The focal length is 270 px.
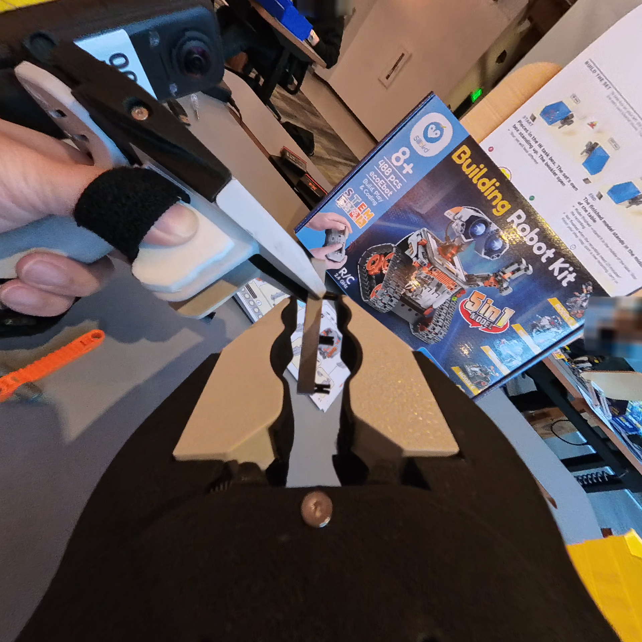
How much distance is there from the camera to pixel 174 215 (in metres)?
0.107

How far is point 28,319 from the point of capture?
0.125 metres

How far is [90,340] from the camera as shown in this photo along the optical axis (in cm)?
16.4

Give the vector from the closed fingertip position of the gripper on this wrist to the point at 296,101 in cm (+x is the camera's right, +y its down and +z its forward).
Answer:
(-36.2, -320.0, 378.3)

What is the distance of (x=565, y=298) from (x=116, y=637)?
1.367 feet

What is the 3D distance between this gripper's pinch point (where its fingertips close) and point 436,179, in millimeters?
260

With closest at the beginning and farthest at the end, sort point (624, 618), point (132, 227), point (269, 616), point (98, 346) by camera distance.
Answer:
point (269, 616) < point (132, 227) < point (98, 346) < point (624, 618)

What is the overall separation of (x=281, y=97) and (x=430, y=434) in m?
4.598

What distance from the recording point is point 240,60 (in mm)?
2400

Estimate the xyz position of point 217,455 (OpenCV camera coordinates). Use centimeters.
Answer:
(-2.4, 3.2, 6.3)

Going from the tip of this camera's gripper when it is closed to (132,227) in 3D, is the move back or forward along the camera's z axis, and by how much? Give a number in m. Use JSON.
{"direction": "back", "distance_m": 0.053}

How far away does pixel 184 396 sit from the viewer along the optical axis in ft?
0.256

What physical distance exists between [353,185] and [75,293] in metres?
0.300

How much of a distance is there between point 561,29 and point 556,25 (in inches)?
2.73

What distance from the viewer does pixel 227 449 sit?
2.53 inches

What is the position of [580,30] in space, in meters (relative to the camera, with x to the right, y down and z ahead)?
(2.670, -2.990, 2.773)

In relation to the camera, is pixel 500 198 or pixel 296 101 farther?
pixel 296 101

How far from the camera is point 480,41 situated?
452.7cm

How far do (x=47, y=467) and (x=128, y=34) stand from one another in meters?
0.213

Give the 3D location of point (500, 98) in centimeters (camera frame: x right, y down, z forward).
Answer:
(23.7, -29.4, 35.6)

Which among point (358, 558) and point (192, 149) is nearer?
point (358, 558)

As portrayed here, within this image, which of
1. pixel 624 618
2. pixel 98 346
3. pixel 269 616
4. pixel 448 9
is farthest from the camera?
pixel 448 9

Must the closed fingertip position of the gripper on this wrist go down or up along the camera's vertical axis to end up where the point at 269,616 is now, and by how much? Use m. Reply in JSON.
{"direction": "down", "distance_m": 0.056}

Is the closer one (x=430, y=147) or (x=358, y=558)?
(x=358, y=558)

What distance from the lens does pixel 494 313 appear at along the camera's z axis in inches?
12.72

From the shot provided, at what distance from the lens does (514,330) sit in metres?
0.322

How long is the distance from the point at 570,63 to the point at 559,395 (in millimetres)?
1700
